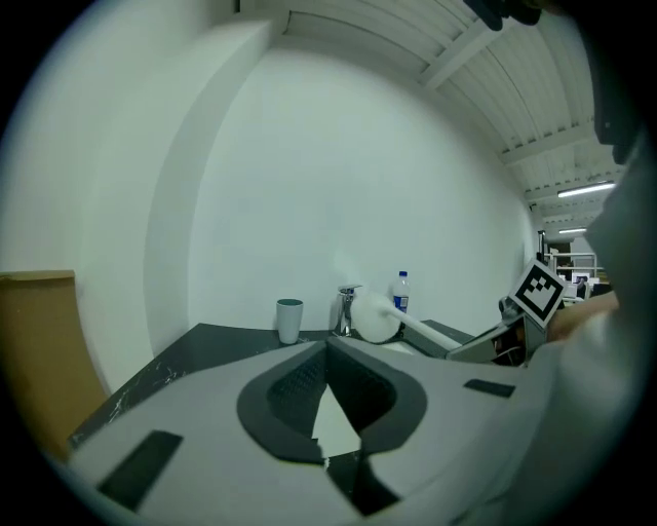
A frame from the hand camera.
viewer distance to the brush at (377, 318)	32.8 centimeters
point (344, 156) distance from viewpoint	60.5 centimeters
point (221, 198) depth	46.9 centimeters
